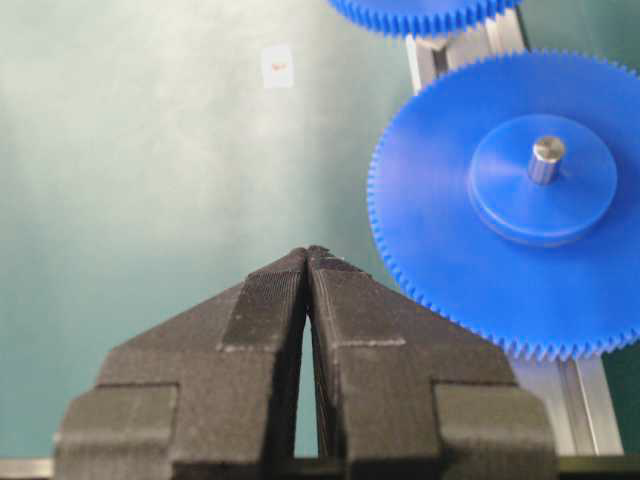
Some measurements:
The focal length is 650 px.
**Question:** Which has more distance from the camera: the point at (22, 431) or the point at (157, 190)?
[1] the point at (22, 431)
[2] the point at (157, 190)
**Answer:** [2]

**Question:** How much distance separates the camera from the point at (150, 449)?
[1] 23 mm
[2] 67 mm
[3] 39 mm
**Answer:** [2]

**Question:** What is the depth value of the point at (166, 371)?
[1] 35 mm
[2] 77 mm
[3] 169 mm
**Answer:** [2]

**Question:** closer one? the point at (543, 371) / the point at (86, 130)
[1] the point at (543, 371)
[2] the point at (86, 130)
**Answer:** [1]

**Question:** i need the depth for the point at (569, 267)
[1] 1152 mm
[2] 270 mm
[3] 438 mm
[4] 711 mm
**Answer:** [2]

